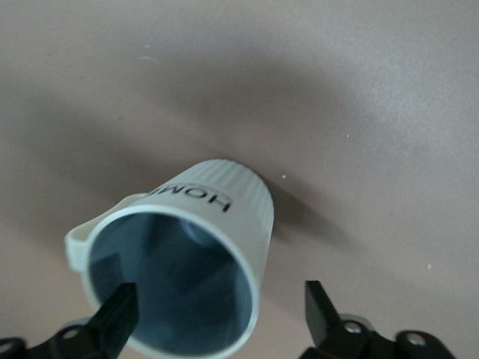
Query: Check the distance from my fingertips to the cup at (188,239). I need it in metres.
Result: 0.057
